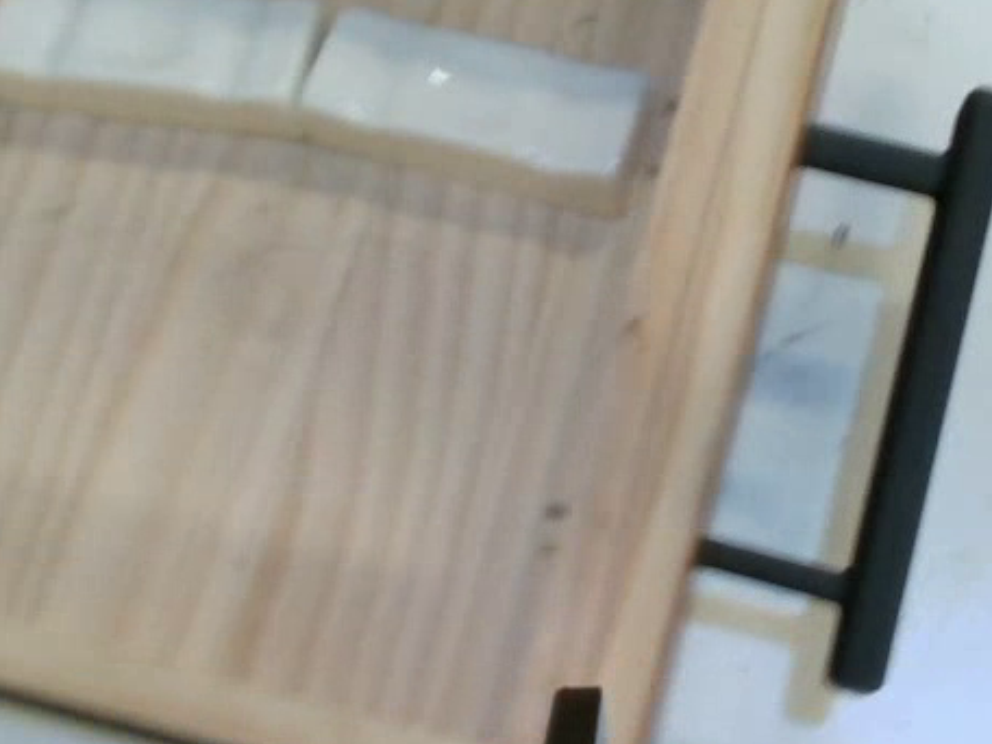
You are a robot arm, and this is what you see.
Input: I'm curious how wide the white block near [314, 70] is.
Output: 4.6 centimeters
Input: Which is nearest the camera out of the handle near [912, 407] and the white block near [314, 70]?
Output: the handle
